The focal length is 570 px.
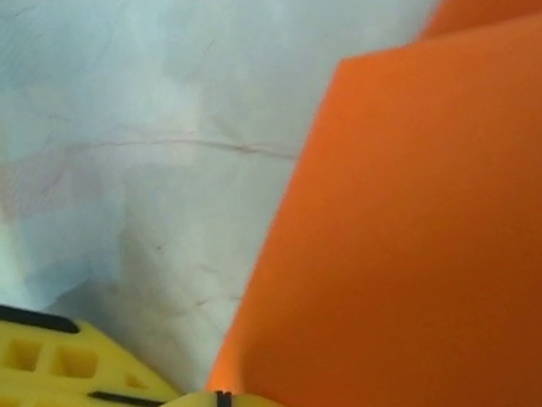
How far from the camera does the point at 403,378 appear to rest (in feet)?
0.220

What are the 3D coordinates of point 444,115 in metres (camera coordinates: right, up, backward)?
(0.017, 0.009, -0.058)

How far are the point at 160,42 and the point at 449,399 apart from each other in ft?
0.230

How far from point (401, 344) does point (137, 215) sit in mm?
71

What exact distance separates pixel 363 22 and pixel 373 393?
0.147 ft

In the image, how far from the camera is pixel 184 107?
96mm

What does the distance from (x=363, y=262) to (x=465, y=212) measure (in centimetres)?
1.4

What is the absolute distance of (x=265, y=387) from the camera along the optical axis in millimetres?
85

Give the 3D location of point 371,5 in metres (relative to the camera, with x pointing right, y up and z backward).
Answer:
(0.011, 0.022, -0.065)

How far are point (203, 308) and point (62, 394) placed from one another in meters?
0.037

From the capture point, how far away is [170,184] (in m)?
0.107

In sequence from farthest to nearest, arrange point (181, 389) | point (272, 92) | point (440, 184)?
point (181, 389), point (272, 92), point (440, 184)

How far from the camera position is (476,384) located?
0.061 meters

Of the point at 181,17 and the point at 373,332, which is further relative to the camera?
the point at 181,17

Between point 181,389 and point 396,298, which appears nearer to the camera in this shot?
point 396,298

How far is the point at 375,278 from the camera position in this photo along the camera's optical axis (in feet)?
0.217

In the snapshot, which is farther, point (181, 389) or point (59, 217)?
point (59, 217)

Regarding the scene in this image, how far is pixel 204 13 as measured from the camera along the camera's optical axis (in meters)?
0.086

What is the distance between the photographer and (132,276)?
0.131 m

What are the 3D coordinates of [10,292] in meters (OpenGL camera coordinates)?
(-0.105, -0.036, -0.219)

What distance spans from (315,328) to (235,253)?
28 mm

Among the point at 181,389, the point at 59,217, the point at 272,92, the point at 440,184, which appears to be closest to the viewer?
the point at 440,184

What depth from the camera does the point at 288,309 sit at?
7.7cm
